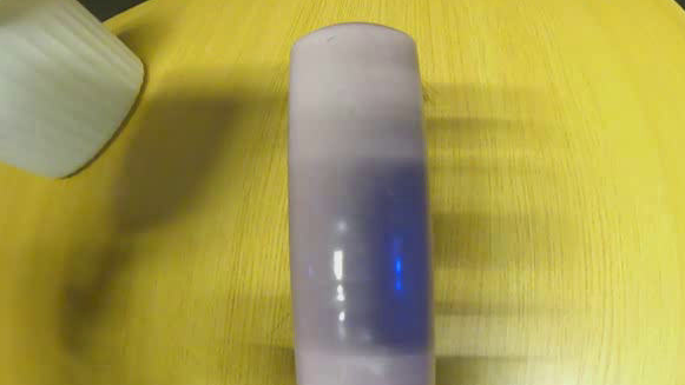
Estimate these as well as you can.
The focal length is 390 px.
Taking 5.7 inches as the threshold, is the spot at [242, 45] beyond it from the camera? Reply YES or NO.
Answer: YES
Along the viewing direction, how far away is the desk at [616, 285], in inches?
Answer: 6.8 inches
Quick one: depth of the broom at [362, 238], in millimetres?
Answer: 92 millimetres
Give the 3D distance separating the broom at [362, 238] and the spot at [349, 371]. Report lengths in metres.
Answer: 0.039 metres
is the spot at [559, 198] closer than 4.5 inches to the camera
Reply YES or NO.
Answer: NO
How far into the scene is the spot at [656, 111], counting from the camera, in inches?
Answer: 8.1 inches
